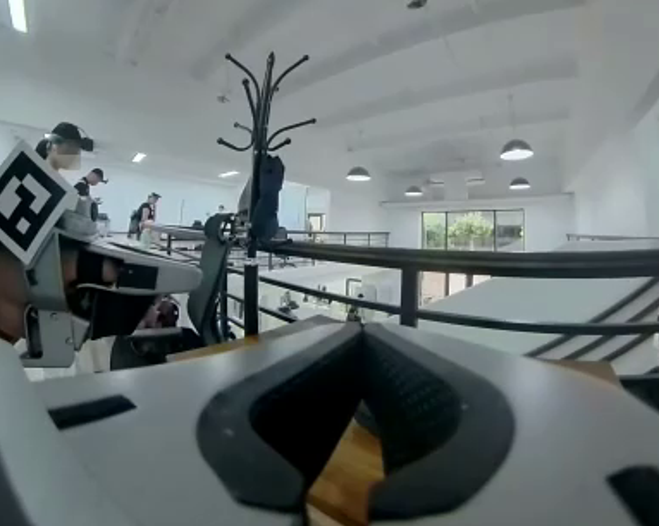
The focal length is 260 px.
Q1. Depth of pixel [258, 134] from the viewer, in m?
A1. 0.842 metres

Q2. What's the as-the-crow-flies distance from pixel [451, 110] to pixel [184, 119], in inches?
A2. 233.2 inches

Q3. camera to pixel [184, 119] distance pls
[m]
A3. 4.999 metres

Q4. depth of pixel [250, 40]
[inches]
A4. 115.8 inches

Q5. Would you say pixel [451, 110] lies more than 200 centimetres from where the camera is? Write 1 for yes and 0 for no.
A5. 1

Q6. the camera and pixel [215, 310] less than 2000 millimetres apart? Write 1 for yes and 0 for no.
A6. 1

